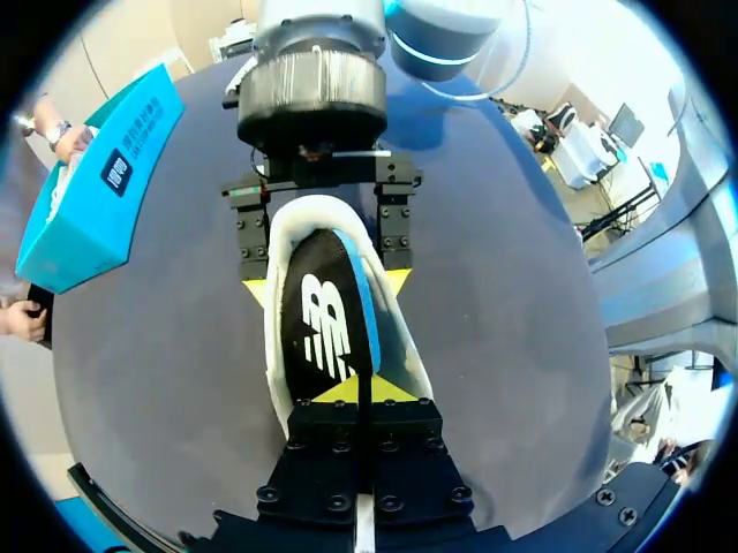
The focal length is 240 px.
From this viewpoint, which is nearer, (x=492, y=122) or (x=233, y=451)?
(x=233, y=451)

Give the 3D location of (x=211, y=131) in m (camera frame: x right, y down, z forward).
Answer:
(-0.247, -0.240, 0.275)

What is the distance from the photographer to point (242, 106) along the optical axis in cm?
6.8

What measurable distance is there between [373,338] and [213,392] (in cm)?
18.0

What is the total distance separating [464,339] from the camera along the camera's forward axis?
211 millimetres

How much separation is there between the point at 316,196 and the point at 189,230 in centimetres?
21.9

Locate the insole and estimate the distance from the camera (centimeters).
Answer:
(329, 328), 11.0 centimeters

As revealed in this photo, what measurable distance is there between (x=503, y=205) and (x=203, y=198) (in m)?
0.373

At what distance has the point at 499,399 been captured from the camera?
19.5 centimetres

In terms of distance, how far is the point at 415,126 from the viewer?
0.296 m

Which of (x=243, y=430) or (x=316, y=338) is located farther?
(x=243, y=430)

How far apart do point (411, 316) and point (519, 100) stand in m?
2.742

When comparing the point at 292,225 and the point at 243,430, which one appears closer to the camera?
the point at 292,225

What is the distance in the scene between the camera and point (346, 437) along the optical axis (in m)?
0.071

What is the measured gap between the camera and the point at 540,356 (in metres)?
0.210

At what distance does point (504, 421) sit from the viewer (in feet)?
0.615

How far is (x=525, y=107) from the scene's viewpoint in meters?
1.631

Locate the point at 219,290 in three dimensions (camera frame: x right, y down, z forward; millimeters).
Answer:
(-143, 8, 206)
